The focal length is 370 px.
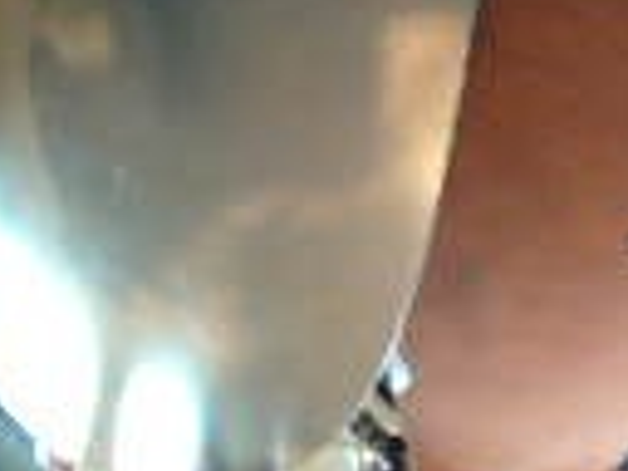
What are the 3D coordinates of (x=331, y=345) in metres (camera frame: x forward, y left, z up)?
(0.178, -0.005, -0.048)

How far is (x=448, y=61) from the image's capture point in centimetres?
9.3

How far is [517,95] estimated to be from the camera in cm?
81.1

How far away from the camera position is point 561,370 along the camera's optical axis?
159.3 centimetres

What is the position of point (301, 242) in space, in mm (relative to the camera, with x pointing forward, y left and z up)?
(142, 4, -2)

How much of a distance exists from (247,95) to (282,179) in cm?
2.8

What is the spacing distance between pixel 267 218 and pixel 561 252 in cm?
128.8

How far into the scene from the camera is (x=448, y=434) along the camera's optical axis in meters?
2.006

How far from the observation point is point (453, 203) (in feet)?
3.437

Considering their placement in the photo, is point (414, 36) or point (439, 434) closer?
point (414, 36)

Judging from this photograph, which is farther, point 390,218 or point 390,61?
point 390,218

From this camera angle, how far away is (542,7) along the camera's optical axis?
663mm

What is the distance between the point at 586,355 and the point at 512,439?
36.50 inches

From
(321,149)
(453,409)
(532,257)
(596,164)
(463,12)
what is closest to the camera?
(463,12)

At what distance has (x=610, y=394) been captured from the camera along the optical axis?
183.0cm

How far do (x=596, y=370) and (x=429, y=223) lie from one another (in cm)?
219.7

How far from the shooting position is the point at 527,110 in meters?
0.829

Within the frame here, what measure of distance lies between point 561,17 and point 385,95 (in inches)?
35.60

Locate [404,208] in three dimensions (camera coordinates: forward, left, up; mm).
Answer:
(127, -30, 9)

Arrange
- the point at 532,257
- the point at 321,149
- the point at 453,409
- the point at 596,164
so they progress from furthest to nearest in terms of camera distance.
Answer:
the point at 453,409 → the point at 532,257 → the point at 596,164 → the point at 321,149

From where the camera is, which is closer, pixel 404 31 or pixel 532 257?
pixel 404 31

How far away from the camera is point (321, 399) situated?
0.690 feet

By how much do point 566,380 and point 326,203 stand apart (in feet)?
7.025
